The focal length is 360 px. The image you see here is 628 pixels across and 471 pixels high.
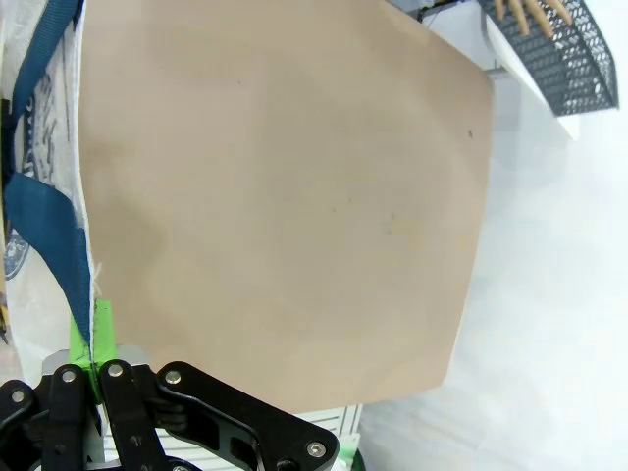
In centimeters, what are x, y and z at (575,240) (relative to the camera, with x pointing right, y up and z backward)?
(34.4, 0.2, -38.1)

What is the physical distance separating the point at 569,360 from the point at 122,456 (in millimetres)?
557

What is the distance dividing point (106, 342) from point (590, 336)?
0.58 metres

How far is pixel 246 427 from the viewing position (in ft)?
0.27

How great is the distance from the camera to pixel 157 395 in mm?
90

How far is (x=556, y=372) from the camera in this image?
409mm

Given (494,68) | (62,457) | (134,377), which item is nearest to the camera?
(62,457)

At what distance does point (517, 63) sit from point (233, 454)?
0.47 meters

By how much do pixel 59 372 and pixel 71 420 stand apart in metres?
0.02

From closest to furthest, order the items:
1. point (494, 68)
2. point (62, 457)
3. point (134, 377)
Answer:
point (62, 457) < point (134, 377) < point (494, 68)

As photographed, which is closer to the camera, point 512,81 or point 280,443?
point 280,443

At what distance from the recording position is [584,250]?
15.08 inches

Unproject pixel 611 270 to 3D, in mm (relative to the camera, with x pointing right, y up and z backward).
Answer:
(435, -41, -389)

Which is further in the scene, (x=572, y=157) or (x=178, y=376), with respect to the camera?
(x=572, y=157)

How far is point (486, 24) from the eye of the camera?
13.50 inches

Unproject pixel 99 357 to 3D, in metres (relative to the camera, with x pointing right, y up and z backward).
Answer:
(-0.072, -0.039, -0.100)

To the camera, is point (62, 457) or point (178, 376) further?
point (178, 376)

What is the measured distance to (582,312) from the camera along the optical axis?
396mm

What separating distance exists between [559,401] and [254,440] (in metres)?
0.56

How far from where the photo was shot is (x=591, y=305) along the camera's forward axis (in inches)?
15.56

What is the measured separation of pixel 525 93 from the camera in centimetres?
35.4

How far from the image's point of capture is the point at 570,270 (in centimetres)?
38.6
